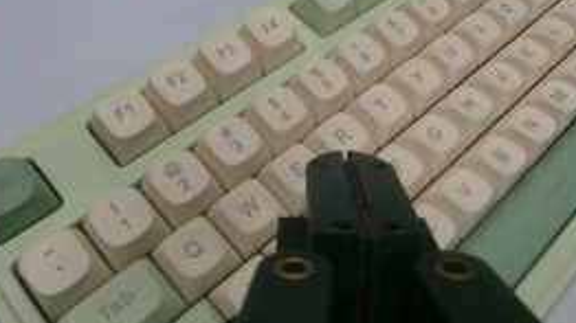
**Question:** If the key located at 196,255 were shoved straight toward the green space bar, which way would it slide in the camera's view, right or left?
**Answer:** right

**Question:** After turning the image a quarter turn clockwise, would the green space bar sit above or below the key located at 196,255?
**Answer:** below

